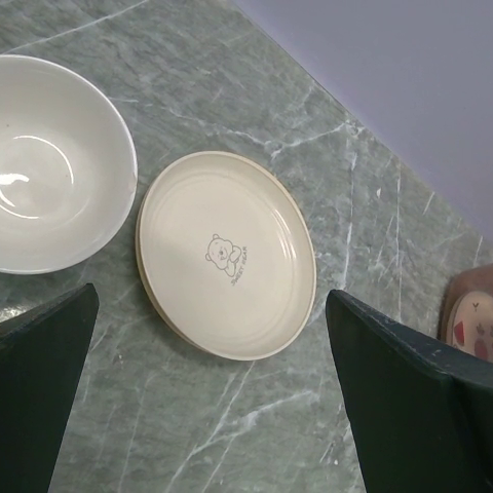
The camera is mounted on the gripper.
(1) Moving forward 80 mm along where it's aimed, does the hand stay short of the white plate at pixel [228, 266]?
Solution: Yes
